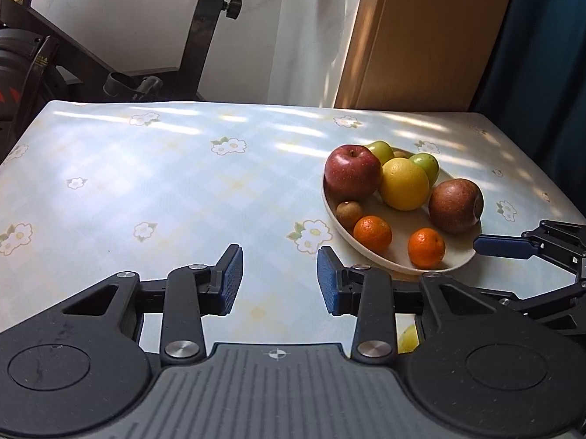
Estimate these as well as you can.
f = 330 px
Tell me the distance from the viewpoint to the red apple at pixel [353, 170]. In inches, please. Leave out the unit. 12.4
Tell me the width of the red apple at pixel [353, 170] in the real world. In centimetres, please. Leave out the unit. 5.8
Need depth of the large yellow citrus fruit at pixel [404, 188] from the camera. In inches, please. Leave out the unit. 12.8
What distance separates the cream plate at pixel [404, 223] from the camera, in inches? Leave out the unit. 13.5
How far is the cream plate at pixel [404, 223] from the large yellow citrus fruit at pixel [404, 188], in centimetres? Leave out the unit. 4.4
